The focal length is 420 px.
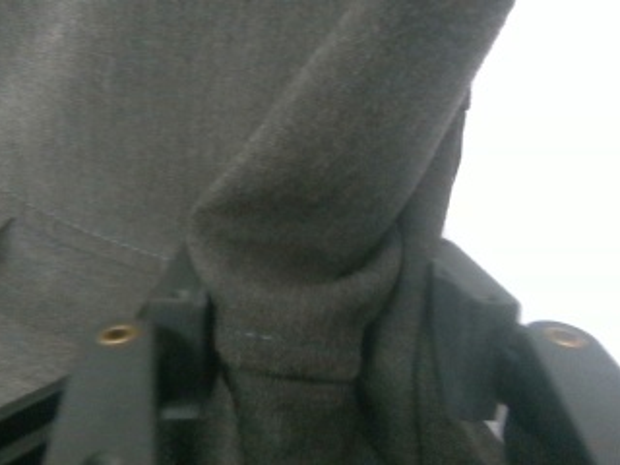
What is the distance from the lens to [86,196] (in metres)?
0.163

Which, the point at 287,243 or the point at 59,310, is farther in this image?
the point at 59,310

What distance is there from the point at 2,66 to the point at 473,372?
196 mm

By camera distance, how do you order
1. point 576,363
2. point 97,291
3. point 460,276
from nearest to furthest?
1. point 576,363
2. point 460,276
3. point 97,291

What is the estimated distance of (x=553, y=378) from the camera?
0.223ft

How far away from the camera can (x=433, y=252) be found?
0.107 metres

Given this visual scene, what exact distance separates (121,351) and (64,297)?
11.9cm

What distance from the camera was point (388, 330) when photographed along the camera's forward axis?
105 mm

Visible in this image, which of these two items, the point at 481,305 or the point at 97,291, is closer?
the point at 481,305

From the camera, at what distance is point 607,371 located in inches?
2.72

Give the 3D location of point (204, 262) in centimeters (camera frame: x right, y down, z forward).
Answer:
(-2.4, 0.7, 9.2)

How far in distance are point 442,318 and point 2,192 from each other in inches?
7.16

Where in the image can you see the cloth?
(324, 194)

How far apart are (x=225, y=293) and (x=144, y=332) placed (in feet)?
0.067

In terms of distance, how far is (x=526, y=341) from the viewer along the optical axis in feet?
0.253

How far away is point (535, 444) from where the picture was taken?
6.9 centimetres

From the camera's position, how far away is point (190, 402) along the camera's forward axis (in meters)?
0.084

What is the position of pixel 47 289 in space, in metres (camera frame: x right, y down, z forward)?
(-0.110, 0.024, 0.167)
